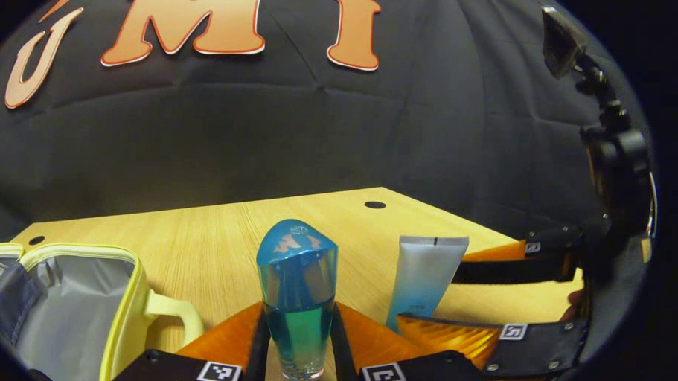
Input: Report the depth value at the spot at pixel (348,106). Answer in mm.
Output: 597 mm.
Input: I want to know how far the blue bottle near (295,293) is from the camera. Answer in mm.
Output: 96 mm.
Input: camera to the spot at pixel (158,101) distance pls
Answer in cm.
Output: 36.7 cm.
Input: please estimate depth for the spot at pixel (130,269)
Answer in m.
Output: 0.180 m.
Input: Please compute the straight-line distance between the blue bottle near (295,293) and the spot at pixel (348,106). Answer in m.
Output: 0.589 m.
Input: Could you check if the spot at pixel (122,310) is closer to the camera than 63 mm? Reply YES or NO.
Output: NO.
